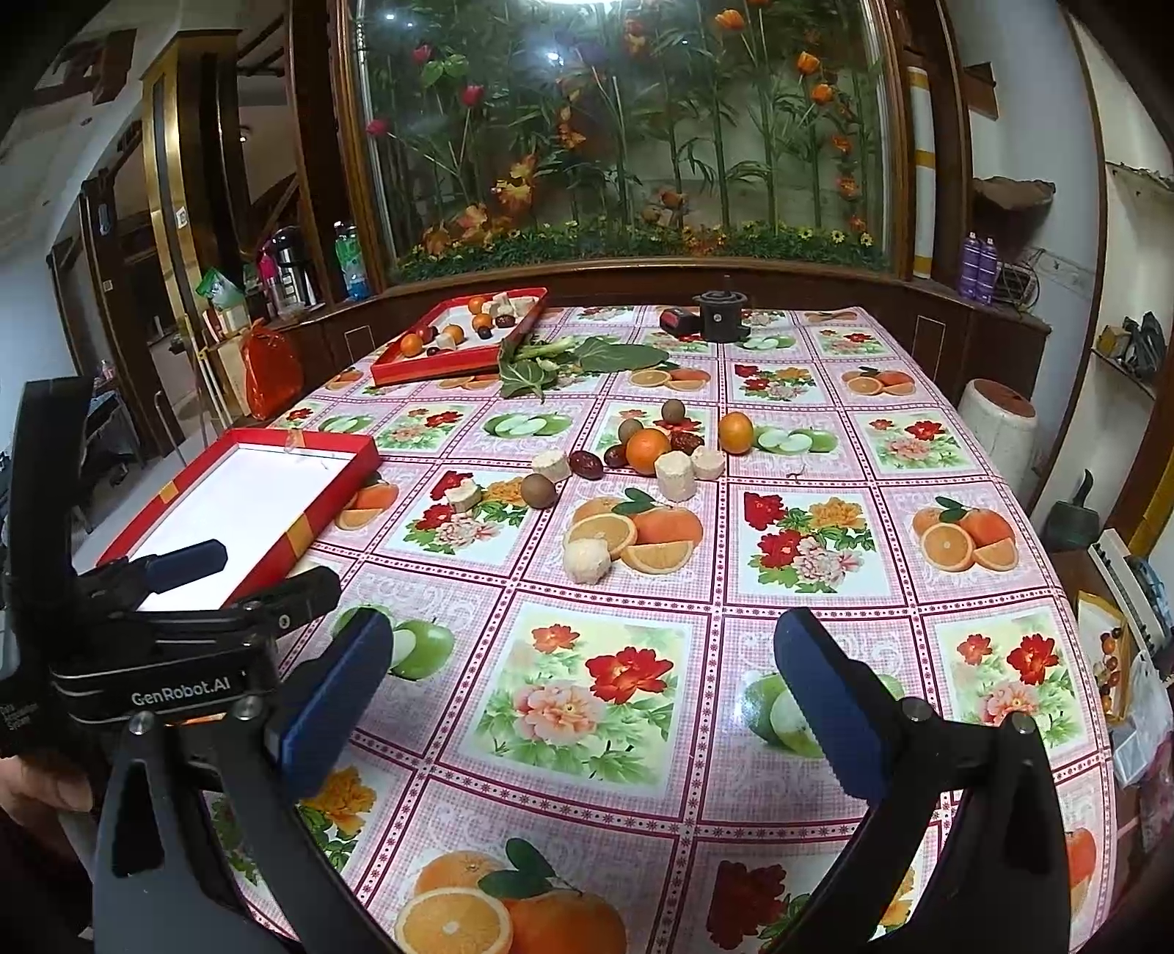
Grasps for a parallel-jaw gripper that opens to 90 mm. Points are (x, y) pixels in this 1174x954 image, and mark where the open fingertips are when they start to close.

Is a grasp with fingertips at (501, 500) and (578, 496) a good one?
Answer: Yes

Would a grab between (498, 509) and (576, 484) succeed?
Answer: Yes

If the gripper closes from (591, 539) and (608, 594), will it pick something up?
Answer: Yes

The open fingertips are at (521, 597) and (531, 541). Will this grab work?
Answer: No

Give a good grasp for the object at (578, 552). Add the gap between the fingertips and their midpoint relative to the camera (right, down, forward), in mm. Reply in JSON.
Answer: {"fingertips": [[546, 569], [626, 558]], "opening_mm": 48, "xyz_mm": [3, 48, 269]}

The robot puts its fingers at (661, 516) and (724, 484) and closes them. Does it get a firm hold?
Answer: No

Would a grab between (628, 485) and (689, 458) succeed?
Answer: Yes

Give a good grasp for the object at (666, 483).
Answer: [[639, 488], [711, 488]]

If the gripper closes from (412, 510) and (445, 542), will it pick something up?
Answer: No

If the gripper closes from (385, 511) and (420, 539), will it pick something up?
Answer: No

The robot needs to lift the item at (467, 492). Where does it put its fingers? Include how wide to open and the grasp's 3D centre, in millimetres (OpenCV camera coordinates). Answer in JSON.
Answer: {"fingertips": [[447, 487], [488, 515]], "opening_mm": 57, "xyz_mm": [-87, 13, 335]}

